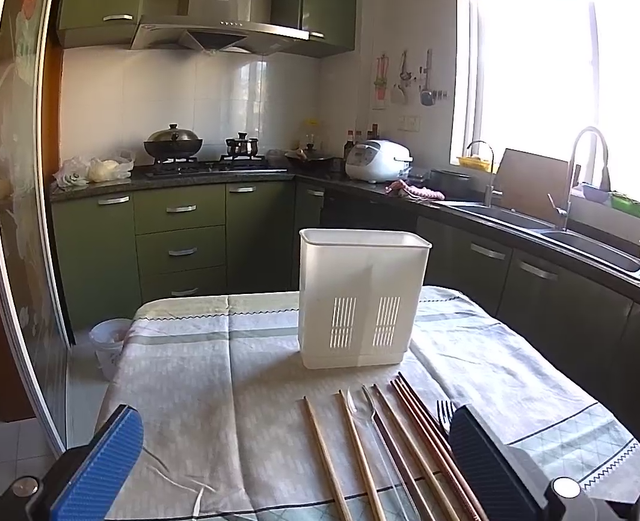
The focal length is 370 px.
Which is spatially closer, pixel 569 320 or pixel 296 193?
pixel 569 320

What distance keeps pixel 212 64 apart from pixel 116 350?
5.822 feet

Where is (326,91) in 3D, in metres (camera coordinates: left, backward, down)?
(-0.063, -2.416, -1.192)

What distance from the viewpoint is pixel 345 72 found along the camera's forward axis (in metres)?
2.26

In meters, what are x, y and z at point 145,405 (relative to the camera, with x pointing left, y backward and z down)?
(0.184, -0.336, 0.148)

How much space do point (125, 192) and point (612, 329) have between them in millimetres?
1890

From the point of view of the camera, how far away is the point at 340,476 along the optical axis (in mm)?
278

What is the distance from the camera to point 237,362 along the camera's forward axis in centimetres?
43.1

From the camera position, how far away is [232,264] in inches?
76.98

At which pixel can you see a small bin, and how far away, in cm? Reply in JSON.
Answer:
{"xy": [108, 340], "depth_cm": 142.7}

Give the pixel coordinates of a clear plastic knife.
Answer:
(388, 461)

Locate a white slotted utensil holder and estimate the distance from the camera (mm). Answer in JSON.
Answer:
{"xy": [361, 300], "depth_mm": 408}

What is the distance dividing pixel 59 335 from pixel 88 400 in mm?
353

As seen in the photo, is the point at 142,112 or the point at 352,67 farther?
the point at 352,67

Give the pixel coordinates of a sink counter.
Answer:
(568, 237)

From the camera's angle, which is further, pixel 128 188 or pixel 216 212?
pixel 216 212

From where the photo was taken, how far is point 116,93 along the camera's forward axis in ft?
5.84

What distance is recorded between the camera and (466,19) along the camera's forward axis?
1.57 meters

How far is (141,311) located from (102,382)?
1.11m

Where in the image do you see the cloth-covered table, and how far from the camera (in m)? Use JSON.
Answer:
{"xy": [201, 394], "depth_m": 0.368}

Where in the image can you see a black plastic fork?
(446, 412)

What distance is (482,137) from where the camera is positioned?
1.72 meters

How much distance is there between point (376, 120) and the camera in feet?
7.06
